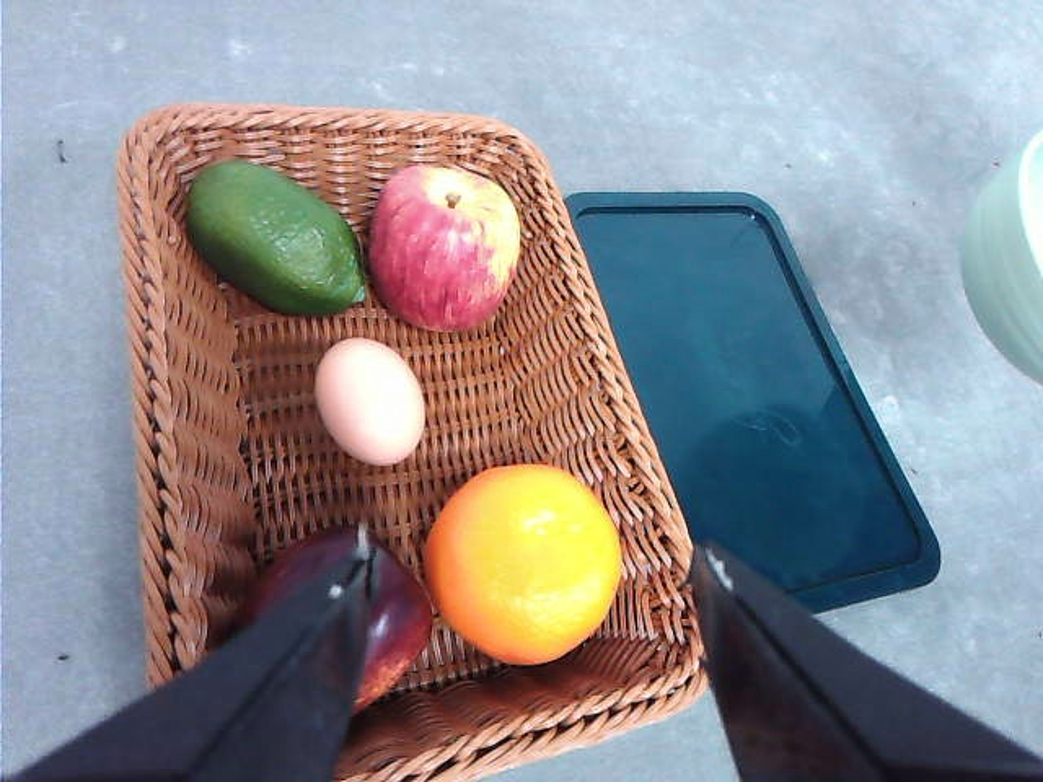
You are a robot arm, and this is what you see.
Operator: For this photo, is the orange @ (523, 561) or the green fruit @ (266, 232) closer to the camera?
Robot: orange
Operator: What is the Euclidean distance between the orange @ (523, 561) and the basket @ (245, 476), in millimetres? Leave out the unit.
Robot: 129
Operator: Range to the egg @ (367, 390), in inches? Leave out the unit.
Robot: 12.2
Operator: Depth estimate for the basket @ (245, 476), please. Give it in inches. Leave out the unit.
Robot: 12.4
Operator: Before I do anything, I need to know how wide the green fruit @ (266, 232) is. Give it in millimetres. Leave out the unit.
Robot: 54
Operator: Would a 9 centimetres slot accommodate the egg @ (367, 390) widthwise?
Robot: yes
